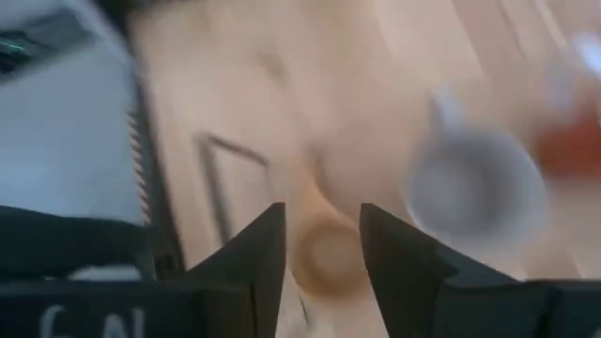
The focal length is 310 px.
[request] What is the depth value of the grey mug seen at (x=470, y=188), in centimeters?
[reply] 33.7 centimetres
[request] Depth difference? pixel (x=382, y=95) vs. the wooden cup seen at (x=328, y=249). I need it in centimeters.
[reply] 7.6 centimetres
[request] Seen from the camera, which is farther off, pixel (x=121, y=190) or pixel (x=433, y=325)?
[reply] pixel (x=121, y=190)
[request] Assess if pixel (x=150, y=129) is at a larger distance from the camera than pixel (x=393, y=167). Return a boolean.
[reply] true
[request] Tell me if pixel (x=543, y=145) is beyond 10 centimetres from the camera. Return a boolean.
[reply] true
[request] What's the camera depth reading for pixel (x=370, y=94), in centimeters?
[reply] 41.8 centimetres
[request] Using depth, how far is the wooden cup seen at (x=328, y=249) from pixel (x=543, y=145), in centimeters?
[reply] 25.5 centimetres
